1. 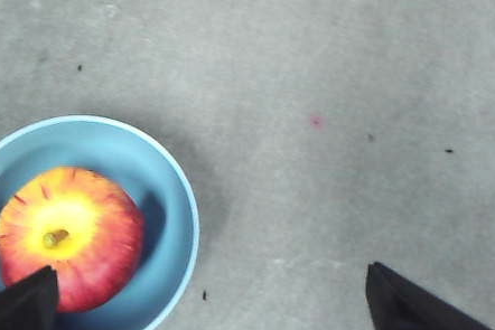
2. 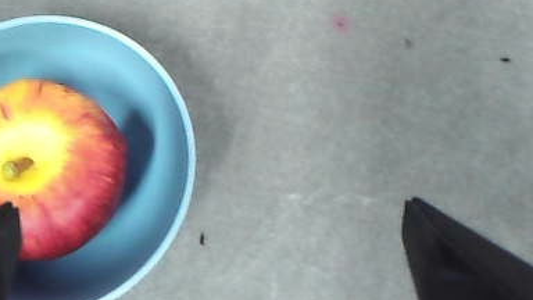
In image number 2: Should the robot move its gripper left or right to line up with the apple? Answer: left
